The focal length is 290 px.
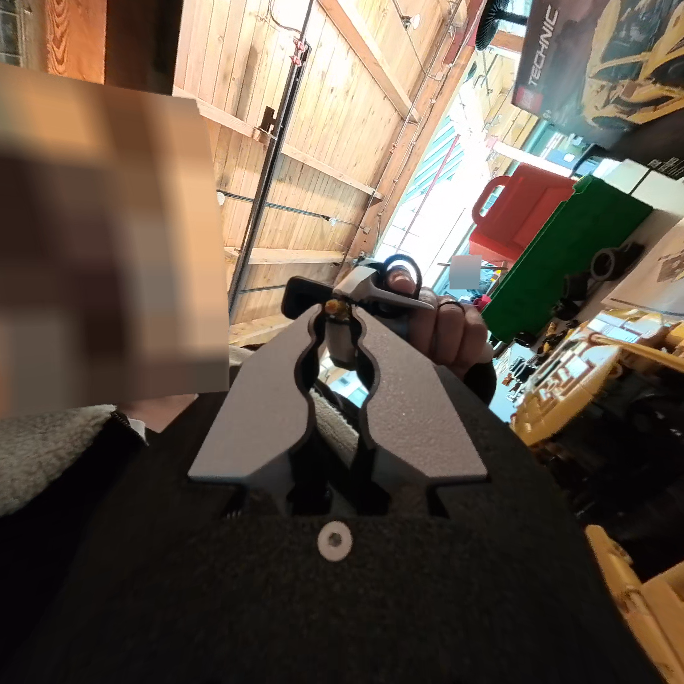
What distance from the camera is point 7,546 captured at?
0.202m

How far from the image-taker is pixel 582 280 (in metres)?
0.430

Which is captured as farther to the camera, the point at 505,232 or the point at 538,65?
the point at 505,232

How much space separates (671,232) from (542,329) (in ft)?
0.839

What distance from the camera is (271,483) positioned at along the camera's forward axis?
67 mm

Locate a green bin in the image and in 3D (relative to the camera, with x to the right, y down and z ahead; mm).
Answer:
[558,254], at (363, -146, 493)

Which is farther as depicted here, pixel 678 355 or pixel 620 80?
pixel 620 80

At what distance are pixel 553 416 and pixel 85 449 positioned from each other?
1.094 ft

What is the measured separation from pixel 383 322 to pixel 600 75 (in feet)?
1.342

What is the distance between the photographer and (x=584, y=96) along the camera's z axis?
14.83 inches

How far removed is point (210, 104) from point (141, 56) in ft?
3.684

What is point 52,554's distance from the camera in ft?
0.682

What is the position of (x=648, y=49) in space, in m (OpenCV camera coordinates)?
(0.301, -0.287, 0.287)

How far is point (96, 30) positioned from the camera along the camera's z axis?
134.1 centimetres

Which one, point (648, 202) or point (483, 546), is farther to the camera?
point (648, 202)

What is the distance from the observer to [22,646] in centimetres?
17.9

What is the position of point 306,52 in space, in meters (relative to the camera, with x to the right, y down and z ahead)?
(-0.290, -2.339, 2.349)

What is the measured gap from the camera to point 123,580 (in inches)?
1.90
